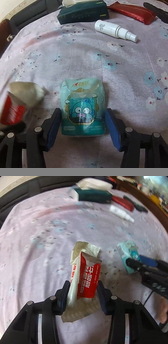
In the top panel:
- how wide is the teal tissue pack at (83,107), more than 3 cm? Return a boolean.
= True
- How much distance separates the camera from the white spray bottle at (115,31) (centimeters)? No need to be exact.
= 17
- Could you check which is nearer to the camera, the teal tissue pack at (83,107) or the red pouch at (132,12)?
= teal tissue pack
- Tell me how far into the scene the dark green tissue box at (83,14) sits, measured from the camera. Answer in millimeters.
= 220
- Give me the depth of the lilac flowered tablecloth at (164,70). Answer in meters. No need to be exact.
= 0.12
